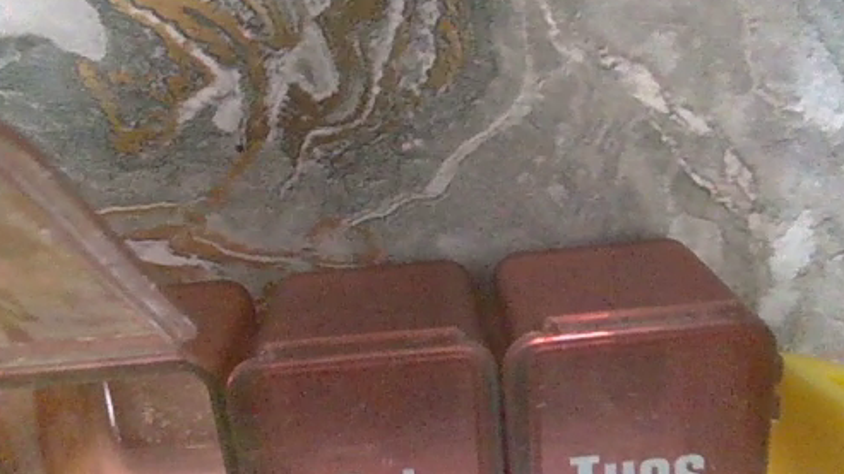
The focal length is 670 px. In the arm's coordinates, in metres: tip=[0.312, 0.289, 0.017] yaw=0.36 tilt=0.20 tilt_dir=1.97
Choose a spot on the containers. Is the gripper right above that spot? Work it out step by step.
Containers: pixel (505, 413)
Going straight down, the gripper lands at: (412, 392)
Offset right in the picture ≈ 0.011 m
Offset up in the picture ≈ 0.009 m (measured parallel to the ground, though from here the point appears below the landing spot)
Picture right, in the arm's axes = (cos(yaw), sin(yaw)) = (cos(0.36), sin(0.36)) = (0.936, 0.352)
Picture up, in the arm's axes = (-sin(yaw), cos(yaw)) = (-0.352, 0.936)
Move = offset right × picture right + offset up × picture up = 0.011 × (0.936, 0.352) + 0.009 × (-0.352, 0.936) = (0.007, 0.012) m
Target = tip + move = (0.312, 0.289) + (0.007, 0.012) = (0.319, 0.301) m
Length of the move = √(0.007² + 0.012²) = 0.014 m
Lined up (within 0.02 m)? 0.014 < 0.02, so yes
